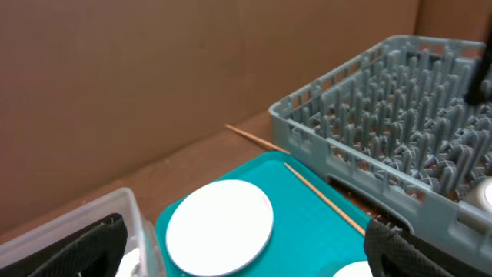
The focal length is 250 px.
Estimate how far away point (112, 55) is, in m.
0.492
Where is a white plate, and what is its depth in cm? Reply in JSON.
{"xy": [221, 222], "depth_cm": 43.9}
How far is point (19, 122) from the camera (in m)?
0.475
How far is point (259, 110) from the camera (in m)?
0.722
